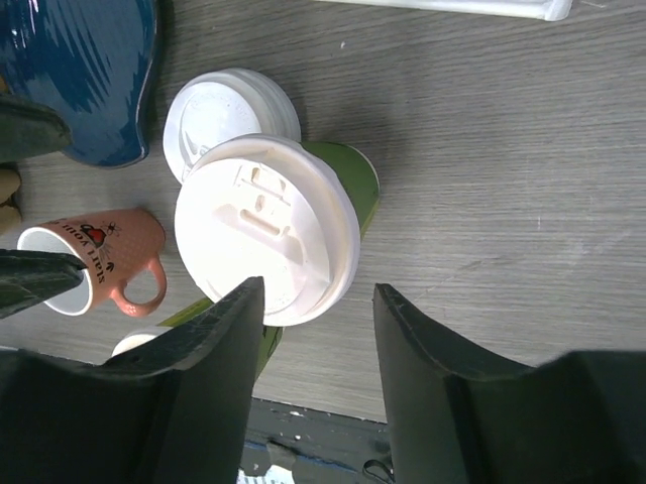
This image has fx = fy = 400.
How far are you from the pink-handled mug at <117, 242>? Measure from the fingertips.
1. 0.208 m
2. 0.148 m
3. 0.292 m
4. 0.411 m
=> 1
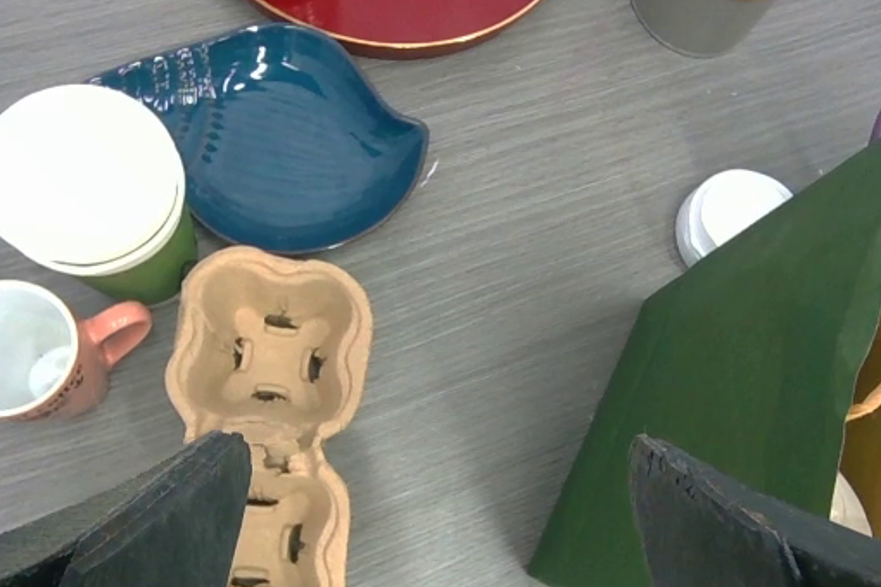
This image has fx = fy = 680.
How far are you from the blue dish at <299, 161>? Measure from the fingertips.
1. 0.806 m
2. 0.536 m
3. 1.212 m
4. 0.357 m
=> 4
